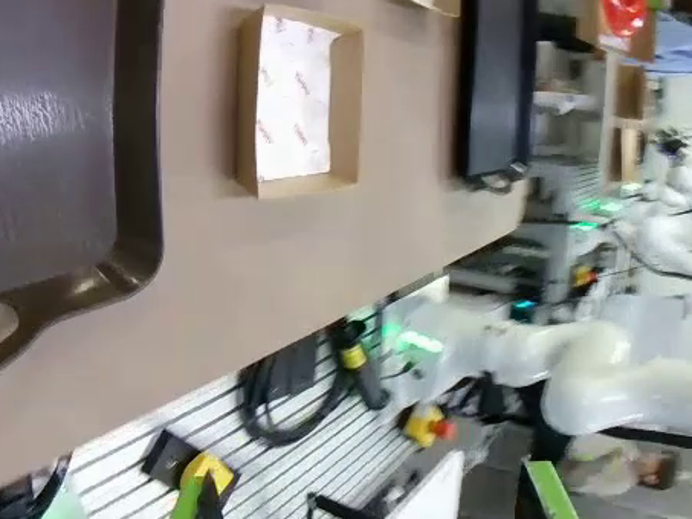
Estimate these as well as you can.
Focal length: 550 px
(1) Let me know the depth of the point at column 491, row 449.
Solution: I'd estimate 418.6 cm.
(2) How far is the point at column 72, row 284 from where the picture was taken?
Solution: It's 30.8 cm away.
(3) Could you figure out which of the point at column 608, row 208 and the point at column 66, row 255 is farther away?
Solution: The point at column 608, row 208 is more distant.
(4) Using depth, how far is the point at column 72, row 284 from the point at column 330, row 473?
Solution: About 69.1 cm.
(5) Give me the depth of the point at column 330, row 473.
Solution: About 88.9 cm from the camera.
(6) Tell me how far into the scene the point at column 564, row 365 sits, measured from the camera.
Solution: 85.3 cm, roughly.
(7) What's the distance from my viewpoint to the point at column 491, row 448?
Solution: Somewhere near 418.1 cm.
